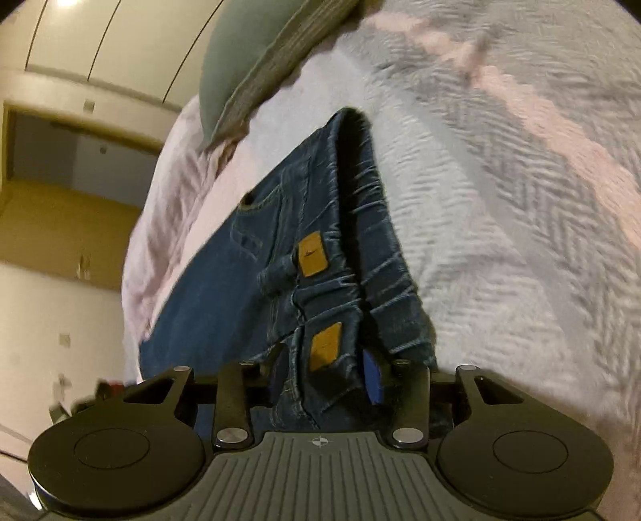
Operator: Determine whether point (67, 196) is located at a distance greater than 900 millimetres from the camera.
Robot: Yep
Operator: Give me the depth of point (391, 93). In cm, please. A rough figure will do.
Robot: 16 centimetres
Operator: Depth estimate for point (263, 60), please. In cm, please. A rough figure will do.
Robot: 27 centimetres
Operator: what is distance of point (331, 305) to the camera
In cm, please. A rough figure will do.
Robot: 16 centimetres
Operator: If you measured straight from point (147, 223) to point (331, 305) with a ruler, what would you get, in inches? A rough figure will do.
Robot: 22 inches
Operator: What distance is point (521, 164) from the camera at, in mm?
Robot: 93 millimetres
